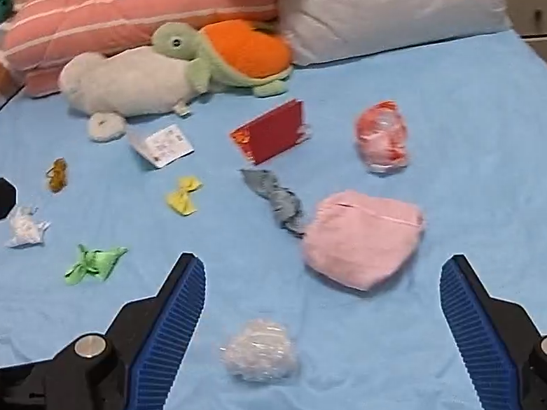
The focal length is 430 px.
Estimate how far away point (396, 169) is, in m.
0.602
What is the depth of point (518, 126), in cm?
65.1
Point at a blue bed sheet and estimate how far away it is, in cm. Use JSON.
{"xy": [519, 181], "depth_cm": 56.4}
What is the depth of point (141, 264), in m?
0.502
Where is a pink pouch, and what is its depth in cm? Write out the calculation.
Location: (359, 238)
Opposite edges: (311, 222), (409, 255)
Apparent size = √((409 - 311)² + (255 - 222)²) = 103 px
Real size ≈ 11.3 cm
Depth = focal length · real size / apparent size = 430 · 11.3 / 103 = 47.2 cm
